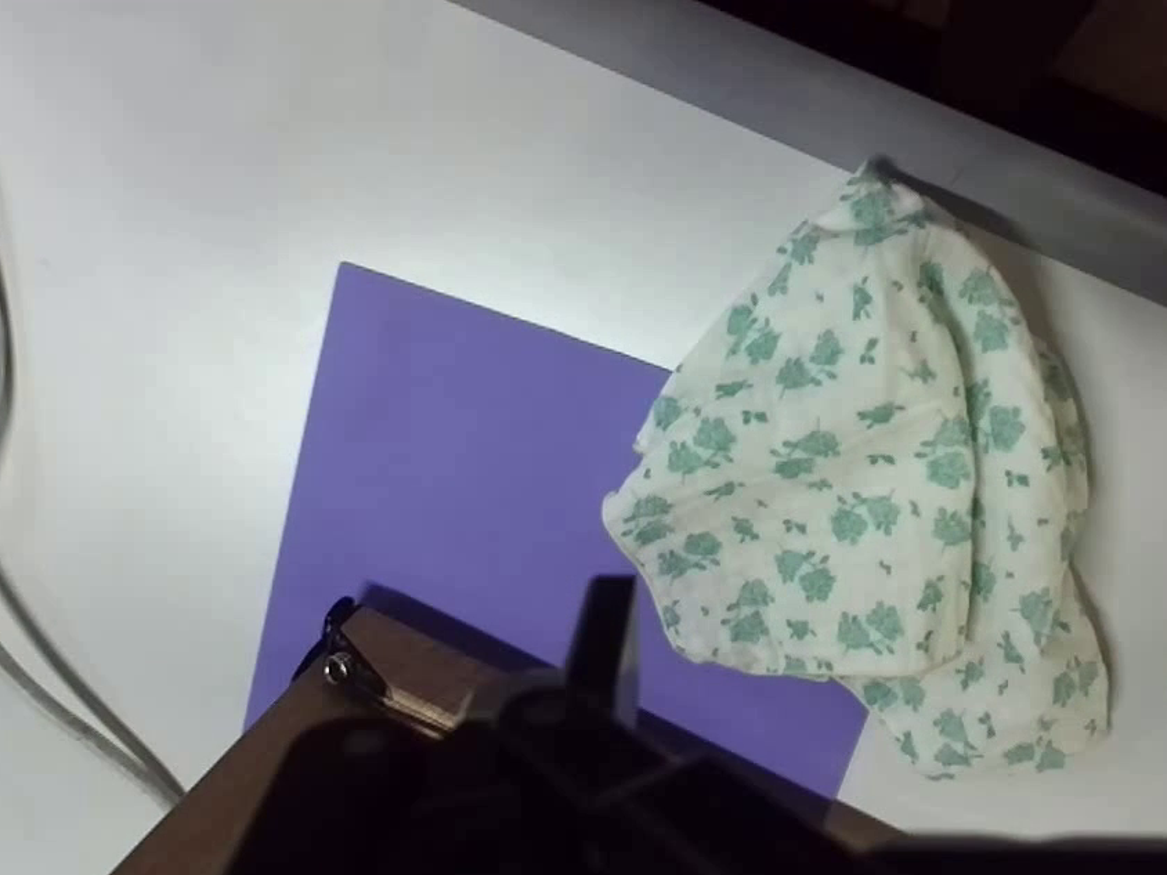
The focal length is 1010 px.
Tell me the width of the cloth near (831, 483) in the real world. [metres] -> 0.208
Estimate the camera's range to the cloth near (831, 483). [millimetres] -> 367
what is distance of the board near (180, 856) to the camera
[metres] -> 0.340
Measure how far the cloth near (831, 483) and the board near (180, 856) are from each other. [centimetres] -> 25.5
